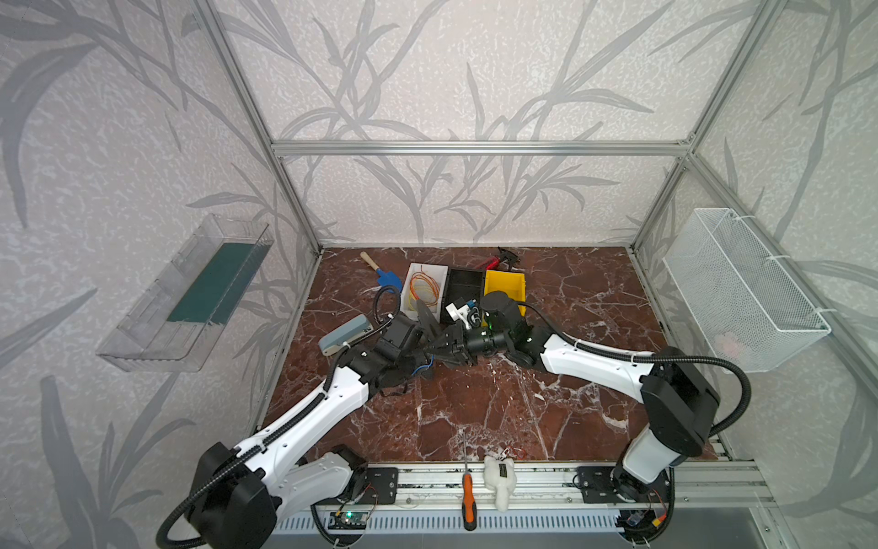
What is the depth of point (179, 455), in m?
0.684
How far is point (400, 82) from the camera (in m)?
0.852
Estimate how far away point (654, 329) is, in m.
1.024
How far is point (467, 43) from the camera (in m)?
0.791
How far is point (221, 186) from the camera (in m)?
0.800
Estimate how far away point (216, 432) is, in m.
0.782
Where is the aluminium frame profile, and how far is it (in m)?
(647, 149), 0.962 m
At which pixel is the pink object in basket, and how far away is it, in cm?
(727, 342), 74.5 cm
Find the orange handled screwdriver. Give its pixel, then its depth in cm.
(469, 511), 69.9 cm
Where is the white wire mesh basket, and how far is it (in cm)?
(755, 311), 63.3 cm
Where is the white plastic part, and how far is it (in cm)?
(499, 475), 73.5 cm
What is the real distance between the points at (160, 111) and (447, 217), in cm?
76.6
